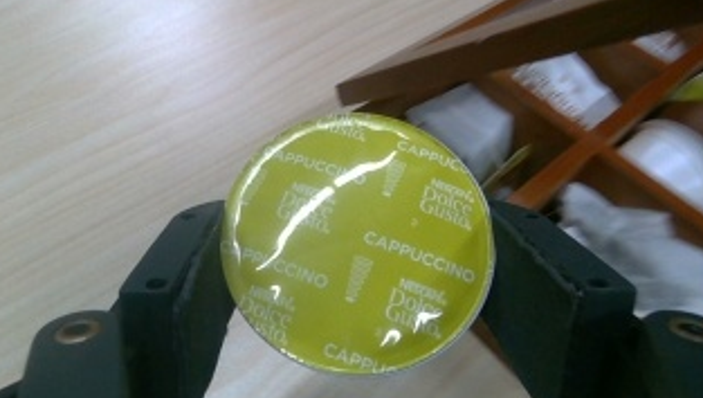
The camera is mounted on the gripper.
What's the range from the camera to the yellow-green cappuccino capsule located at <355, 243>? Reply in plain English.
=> The depth is 0.080 meters.
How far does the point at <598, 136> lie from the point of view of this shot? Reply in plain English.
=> About 0.189 meters.
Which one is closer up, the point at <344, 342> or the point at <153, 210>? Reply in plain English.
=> That's the point at <344, 342>.
